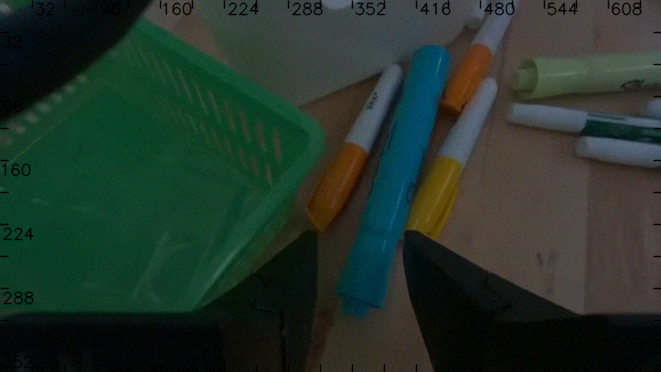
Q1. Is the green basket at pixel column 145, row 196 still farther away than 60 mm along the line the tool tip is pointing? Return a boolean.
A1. false

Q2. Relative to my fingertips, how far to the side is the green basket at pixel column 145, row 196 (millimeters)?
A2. left by 93

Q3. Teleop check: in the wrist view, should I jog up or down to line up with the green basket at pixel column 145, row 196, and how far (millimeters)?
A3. up by 2

